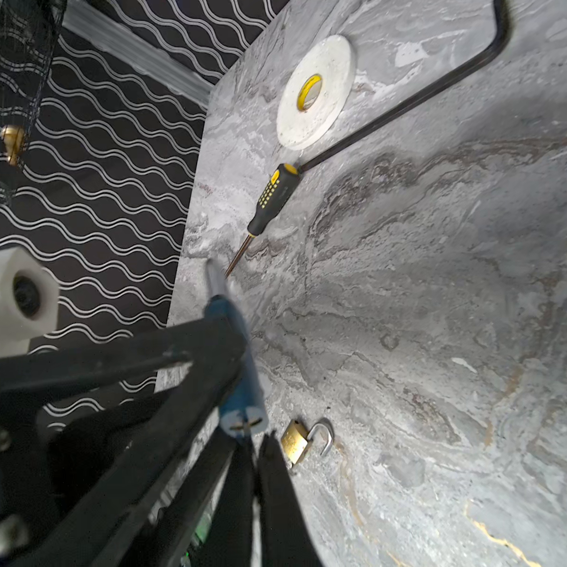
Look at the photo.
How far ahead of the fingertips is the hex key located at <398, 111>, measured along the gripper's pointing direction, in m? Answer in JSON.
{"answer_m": 0.233}
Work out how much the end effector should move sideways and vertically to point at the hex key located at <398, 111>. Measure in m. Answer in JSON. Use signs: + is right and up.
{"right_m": 0.122, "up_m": 0.083}
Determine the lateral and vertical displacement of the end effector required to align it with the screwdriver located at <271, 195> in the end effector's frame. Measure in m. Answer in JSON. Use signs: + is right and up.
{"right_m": 0.020, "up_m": 0.001}
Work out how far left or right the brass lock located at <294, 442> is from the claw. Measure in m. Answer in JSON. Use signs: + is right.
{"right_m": 0.035}
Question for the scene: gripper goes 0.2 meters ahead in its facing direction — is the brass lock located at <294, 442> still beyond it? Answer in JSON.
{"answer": false}
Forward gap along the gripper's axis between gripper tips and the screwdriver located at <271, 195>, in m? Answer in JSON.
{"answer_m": 0.301}
